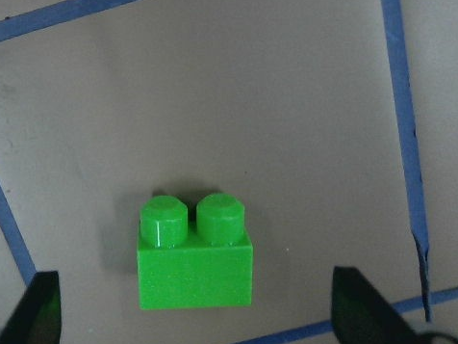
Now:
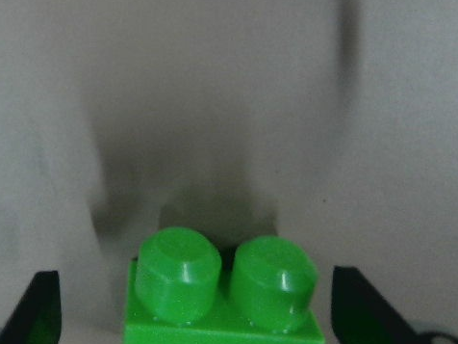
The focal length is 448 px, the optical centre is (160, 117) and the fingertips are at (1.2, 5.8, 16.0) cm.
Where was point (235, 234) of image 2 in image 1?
[199, 197]
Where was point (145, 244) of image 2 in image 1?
[143, 207]
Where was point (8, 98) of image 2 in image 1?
[56, 137]
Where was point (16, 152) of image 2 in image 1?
[63, 167]
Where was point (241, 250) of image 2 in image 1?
[200, 203]
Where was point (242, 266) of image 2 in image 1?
[202, 211]
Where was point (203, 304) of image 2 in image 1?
[180, 234]
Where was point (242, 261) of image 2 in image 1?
[201, 208]
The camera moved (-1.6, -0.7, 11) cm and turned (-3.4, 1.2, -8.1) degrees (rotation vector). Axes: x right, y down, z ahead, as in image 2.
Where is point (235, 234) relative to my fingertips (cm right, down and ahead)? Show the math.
Same point in image 1: (199, 197)
Lens distortion: small
Corrected for the turn = (199, 197) rotated by (3.4, -1.2, 8.1) degrees = (180, 174)
Shift in y = 174 - 234 = -60 px
Pixels from centre = 174 - 117 = 57 px
Depth = (focal length · move down - pixels from centre · move ahead) / shift = (448 · (-0.7) - 57 · 11) / (-60) = (-313.6 - 627) / (-60) = -940.6 / (-60) = 15.7 cm
Right of the camera = (x - centre x) · depth / focal length = (235 - 160) · 15.7 / 448 = 2.6 cm
Down from the camera = (y - centre y) · depth / focal length = (234 - 117) · 15.7 / 448 = 4.1 cm
From the fingertips = (right, down, depth) - fingertips = (2.6, 4.1, 15.7) - (1.2, 5.8, 16.0) = (1.4, -1.7, -0.3) cm
Between the fingers? maybe
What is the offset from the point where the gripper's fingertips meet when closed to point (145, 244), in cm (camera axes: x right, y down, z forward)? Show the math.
Same point in image 1: (143, 207)
Lens distortion: small
Corrected for the turn = (143, 207) rotated by (3.4, -1.2, 8.1) degrees = (123, 176)
Shift in y = 176 - 244 = -68 px
Pixels from centre = 176 - 117 = 59 px
Depth = (focal length · move down - pixels from centre · move ahead) / shift = (448 · (-0.7) - 59 · 11) / (-68) = (-313.6 - 649) / (-68) = -962.6 / (-68) = 14.2 cm
Right of the camera = (x - centre x) · depth / focal length = (145 - 160) · 14.2 / 448 = -0.5 cm
Down from the camera = (y - centre y) · depth / focal length = (244 - 117) · 14.2 / 448 = 4.0 cm
From the fingertips = (right, down, depth) - fingertips = (-0.5, 4.0, 14.2) - (1.2, 5.8, 16.0) = (-1.7, -1.8, -1.8) cm
Between the fingers? no
